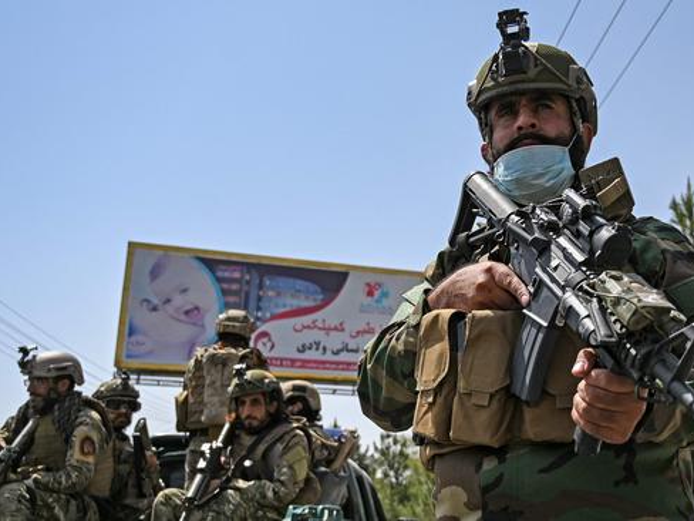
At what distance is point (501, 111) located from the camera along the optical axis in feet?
8.81

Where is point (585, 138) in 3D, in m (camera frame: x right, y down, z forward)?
(0.78, -0.40, 2.74)

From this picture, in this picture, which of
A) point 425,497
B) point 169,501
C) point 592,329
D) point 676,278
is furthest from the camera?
point 425,497

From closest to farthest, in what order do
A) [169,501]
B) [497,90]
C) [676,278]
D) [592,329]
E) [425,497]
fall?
[592,329]
[676,278]
[497,90]
[169,501]
[425,497]

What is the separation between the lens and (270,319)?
85.9ft

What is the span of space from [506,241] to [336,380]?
77.6 ft

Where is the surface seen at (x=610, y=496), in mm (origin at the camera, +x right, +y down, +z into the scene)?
(633, 565, 2009)

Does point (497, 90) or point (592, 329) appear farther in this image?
point (497, 90)

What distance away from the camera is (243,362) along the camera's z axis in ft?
22.3

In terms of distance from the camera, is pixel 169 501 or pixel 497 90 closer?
pixel 497 90

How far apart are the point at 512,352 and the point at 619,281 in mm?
505

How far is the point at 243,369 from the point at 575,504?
4234 mm

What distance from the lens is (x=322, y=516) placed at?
395cm

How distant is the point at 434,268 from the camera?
8.81 feet

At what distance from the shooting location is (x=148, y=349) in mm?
24693

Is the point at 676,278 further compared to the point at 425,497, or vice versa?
the point at 425,497

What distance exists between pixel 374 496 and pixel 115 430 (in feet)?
8.38

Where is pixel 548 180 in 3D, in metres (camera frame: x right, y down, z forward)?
(0.61, -0.24, 2.53)

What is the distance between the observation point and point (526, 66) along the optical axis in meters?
2.58

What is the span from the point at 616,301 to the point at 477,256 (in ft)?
3.18

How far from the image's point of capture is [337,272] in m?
27.2

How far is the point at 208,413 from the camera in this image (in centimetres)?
681

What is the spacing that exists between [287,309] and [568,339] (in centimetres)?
2429
